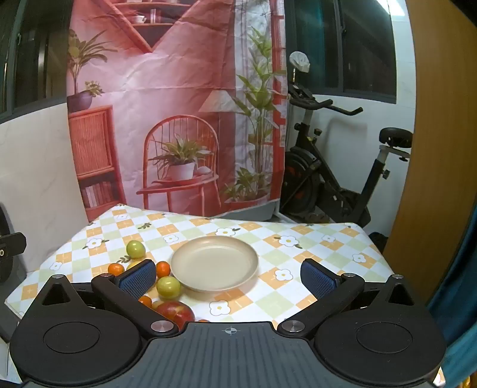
Which lies at the greater depth: the orange at column 163, row 268 or the exercise bike?
the exercise bike

How broad is the cream plate?
194 mm

The red apple or the cream plate: which one is nearer the camera?
the red apple

